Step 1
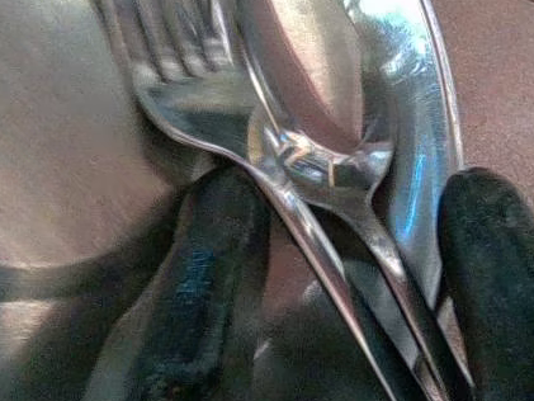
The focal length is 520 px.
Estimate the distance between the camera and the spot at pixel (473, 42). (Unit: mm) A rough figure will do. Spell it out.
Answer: one hundred seventy millimetres
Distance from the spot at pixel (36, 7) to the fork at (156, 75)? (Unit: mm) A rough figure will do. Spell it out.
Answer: twenty-six millimetres
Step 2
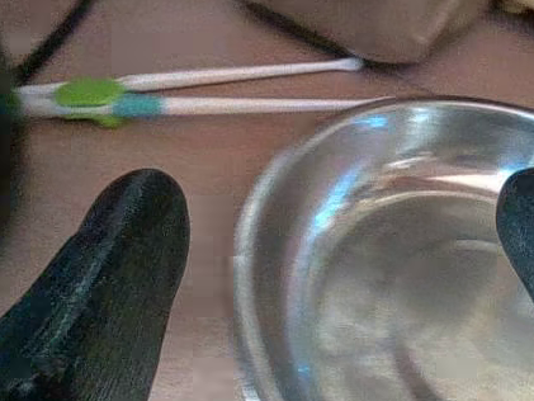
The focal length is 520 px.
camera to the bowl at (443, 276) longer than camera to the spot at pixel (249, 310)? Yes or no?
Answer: yes
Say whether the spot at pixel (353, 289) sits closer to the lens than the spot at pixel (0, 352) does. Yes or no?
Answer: no
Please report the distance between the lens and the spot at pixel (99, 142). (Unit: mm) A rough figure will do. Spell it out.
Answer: two hundred three millimetres
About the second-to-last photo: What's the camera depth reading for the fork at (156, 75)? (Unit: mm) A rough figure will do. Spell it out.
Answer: one hundred four millimetres
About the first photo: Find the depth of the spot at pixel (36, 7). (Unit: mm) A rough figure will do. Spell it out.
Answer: one hundred one millimetres
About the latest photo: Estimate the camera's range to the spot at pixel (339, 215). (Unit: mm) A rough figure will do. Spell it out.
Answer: one hundred seventy-six millimetres
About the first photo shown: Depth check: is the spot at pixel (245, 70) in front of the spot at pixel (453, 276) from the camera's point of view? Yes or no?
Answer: no
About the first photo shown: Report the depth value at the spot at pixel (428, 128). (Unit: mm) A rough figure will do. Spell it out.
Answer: one hundred seventeen millimetres
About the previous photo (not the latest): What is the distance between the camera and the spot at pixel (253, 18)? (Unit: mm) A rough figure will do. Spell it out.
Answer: one hundred fifteen millimetres
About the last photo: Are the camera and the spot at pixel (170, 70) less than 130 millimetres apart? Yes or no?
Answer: no
